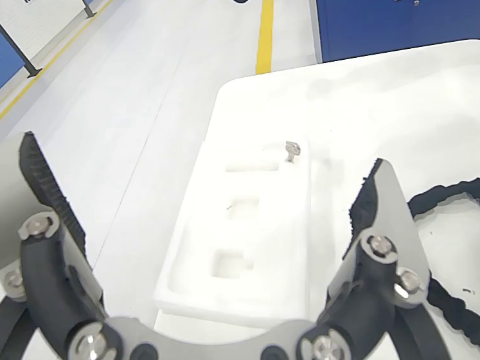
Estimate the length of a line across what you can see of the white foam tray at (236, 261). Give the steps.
True size ≈ 20.0 cm
Opposite edges: (174, 229), (308, 231)
Size in the image = √((308 − 174)² + (231 − 229)²) = 134 px
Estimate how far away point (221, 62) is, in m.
2.138
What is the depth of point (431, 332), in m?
0.072
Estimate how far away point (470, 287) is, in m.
0.334
